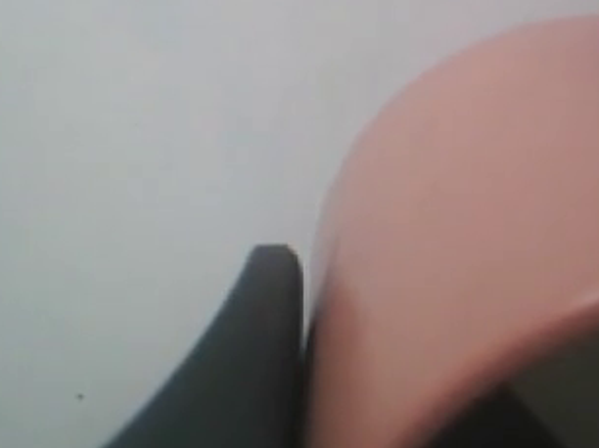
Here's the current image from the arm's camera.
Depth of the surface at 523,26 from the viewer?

16.1 centimeters

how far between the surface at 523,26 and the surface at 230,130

5.7 centimeters

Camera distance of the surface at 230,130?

17.9 centimeters

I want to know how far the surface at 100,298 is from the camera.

18.8 centimeters

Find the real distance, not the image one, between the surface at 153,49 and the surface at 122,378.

6.4 centimeters

